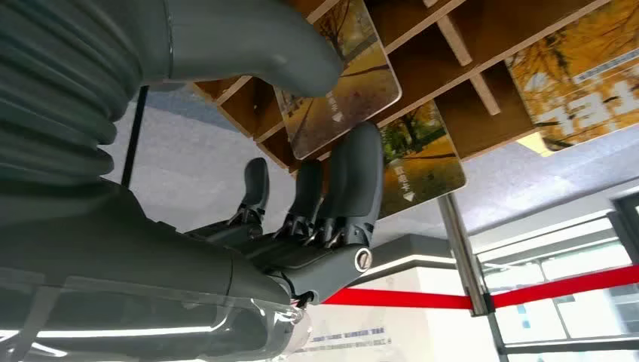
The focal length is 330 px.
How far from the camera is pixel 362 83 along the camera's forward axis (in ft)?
0.441

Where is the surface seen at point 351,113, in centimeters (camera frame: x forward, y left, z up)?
(13.8, -1.4, 3.1)

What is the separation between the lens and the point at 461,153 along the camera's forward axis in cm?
15.9

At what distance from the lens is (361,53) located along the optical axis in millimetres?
135

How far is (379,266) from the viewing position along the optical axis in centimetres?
278.8

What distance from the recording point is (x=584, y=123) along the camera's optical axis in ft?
0.418

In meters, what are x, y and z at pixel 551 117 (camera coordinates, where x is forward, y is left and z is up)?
(0.133, -0.097, 0.028)

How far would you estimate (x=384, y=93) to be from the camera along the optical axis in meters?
0.129

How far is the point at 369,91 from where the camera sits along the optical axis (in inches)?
5.22

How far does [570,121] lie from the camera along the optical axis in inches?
5.11

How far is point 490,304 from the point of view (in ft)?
3.372
